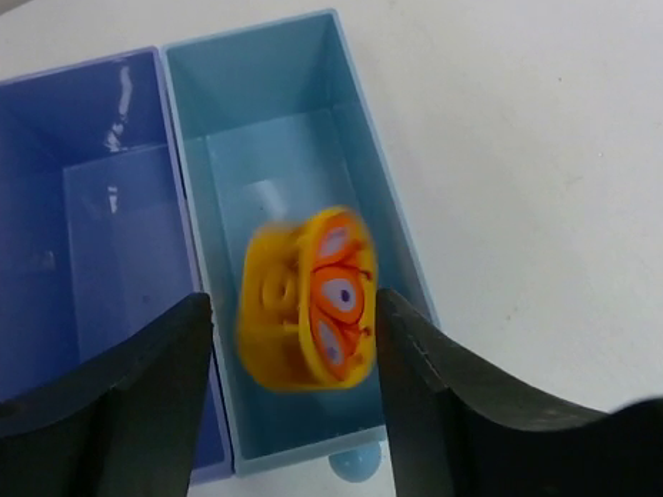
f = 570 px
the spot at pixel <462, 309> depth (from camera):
258 mm
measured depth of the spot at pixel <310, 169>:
280 mm
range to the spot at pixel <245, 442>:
181 mm
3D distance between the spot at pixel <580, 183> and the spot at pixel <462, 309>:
89 mm
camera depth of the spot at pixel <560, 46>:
309 mm
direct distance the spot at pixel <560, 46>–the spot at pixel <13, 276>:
292 mm
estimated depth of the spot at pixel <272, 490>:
233 mm
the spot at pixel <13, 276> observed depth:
209 mm
